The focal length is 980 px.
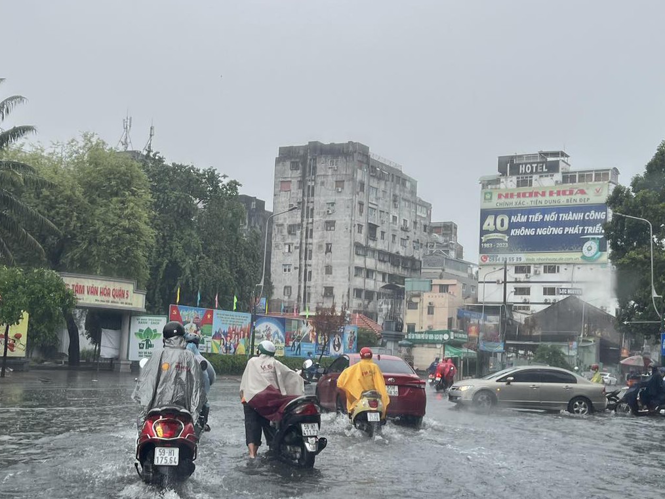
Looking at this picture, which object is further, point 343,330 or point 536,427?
point 343,330

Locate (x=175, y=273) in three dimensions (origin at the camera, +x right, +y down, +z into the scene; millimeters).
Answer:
(-9508, 1470, 59016)

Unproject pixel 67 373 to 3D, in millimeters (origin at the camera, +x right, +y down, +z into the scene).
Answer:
(-11276, 5281, 41367)

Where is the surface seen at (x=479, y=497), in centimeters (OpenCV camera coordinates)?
(139, 237, 950)

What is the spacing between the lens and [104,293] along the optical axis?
46.9 metres

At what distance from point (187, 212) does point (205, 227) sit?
233cm

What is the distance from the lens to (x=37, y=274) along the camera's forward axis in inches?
1545

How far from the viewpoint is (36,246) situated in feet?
128

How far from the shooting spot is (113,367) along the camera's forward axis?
48088mm

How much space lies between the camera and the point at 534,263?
182 ft

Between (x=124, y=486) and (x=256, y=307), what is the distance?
56329 millimetres

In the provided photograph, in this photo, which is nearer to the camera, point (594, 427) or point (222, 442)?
point (222, 442)

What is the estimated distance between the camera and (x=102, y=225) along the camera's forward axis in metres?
49.8

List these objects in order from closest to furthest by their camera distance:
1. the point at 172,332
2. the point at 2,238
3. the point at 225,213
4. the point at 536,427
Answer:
the point at 172,332
the point at 536,427
the point at 2,238
the point at 225,213

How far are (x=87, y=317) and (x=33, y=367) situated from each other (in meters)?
5.41

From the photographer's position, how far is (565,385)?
95.4ft

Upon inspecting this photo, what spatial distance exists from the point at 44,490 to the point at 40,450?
3230 millimetres

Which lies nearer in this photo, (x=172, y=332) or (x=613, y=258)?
(x=172, y=332)

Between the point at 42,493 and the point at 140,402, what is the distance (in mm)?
1458

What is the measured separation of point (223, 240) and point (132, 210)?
1223cm

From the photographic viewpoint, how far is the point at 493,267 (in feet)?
192

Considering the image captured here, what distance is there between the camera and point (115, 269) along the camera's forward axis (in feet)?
166

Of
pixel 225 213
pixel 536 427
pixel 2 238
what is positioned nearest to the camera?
pixel 536 427
